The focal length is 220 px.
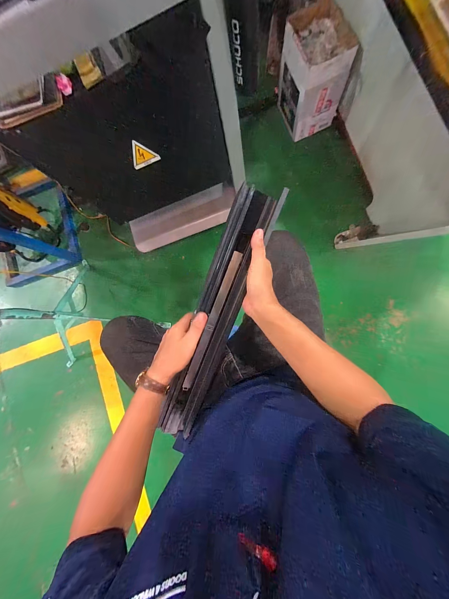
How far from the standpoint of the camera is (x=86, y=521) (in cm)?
31.5

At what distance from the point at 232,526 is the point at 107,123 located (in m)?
0.983

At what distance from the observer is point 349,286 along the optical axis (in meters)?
1.212

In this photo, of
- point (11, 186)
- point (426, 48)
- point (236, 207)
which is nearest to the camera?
point (236, 207)

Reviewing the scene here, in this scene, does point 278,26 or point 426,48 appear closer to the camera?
point 426,48

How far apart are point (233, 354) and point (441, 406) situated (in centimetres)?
154.0

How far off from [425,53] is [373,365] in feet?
3.867

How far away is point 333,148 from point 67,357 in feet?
6.419

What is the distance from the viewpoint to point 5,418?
147.6 centimetres

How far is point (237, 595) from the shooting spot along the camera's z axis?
23.9cm

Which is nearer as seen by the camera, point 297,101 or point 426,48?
point 426,48

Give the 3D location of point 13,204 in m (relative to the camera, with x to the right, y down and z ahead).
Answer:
(-1.160, -0.520, 1.222)

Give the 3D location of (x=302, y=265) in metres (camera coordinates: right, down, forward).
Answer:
(0.187, -0.083, 0.534)

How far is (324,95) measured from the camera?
106.2 centimetres

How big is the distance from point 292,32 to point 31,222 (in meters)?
1.678

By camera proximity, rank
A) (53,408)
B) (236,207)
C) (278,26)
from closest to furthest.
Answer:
(236,207) < (278,26) < (53,408)

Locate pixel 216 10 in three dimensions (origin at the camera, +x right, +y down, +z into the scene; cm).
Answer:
(-1.9, -64.8, 49.8)

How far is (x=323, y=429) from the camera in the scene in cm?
33.1

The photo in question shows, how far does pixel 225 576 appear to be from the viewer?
248 mm

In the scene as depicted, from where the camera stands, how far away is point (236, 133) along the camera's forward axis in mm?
819

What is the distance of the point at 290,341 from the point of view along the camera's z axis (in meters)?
0.367

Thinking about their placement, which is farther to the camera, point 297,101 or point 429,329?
point 429,329

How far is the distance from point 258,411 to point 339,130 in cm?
147.3
